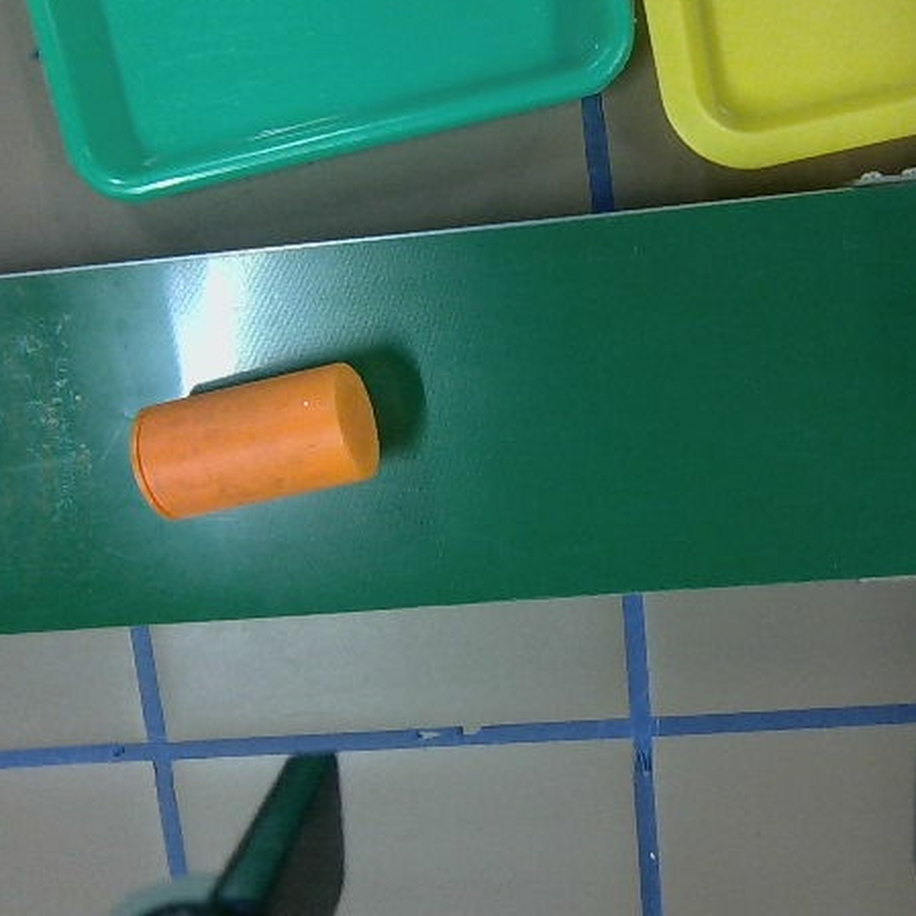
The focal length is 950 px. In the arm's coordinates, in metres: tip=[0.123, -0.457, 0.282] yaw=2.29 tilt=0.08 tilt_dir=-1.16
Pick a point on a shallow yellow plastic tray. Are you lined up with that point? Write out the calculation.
Shallow yellow plastic tray: pixel (800, 47)
Spot straight below the gripper: (625, 524)
Error right in the picture ≈ 0.077 m
Error up in the picture ≈ 0.196 m
Picture right, in the arm's axes = (cos(yaw), sin(yaw)) = (cos(2.29), sin(2.29)) = (-0.659, 0.752)
Picture up, in the arm's axes = (-sin(yaw), cos(yaw)) = (-0.752, -0.659)
Move = error right * picture right + error up * picture up = 0.077 * (-0.659, 0.752) + 0.196 * (-0.752, -0.659) = (-0.198, -0.071) m
New position = tip + move = (0.123, -0.457) + (-0.198, -0.071) = (-0.075, -0.528) m
Distance to move = sqrt((-0.198)^2 + (-0.071)^2) = 0.210 m
Lined up (within 0.02 m)? 0.210 >= 0.02, so no
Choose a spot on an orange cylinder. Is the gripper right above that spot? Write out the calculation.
Orange cylinder: pixel (288, 435)
Spot straight below the gripper: (625, 524)
Error right in the picture ≈ -0.124 m
Error up in the picture ≈ 0.039 m
Picture right, in the arm's axes = (cos(yaw), sin(yaw)) = (cos(2.29), sin(2.29)) = (-0.659, 0.752)
Picture up, in the arm's axes = (-sin(yaw), cos(yaw)) = (-0.752, -0.659)
Move = error right * picture right + error up * picture up = -0.124 * (-0.659, 0.752) + 0.039 * (-0.752, -0.659) = (0.052, -0.119) m
New position = tip + move = (0.123, -0.457) + (0.052, -0.119) = (0.175, -0.576) m
Distance to move = sqrt(0.052^2 + (-0.119)^2) = 0.130 m
Lined up (within 0.02 m)? 0.130 >= 0.02, so no
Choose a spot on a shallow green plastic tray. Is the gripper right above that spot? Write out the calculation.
Shallow green plastic tray: pixel (207, 60)
Spot straight below the gripper: (625, 524)
Error right in the picture ≈ -0.184 m
Error up in the picture ≈ 0.201 m
Picture right, in the arm's axes = (cos(yaw), sin(yaw)) = (cos(2.29), sin(2.29)) = (-0.659, 0.752)
Picture up, in the arm's axes = (-sin(yaw), cos(yaw)) = (-0.752, -0.659)
Move = error right * picture right + error up * picture up = -0.184 * (-0.659, 0.752) + 0.201 * (-0.752, -0.659) = (-0.030, -0.271) m
New position = tip + move = (0.123, -0.457) + (-0.030, -0.271) = (0.093, -0.728) m
Distance to move = sqrt((-0.030)^2 + (-0.271)^2) = 0.273 m
Lined up (within 0.02 m)? 0.273 >= 0.02, so no
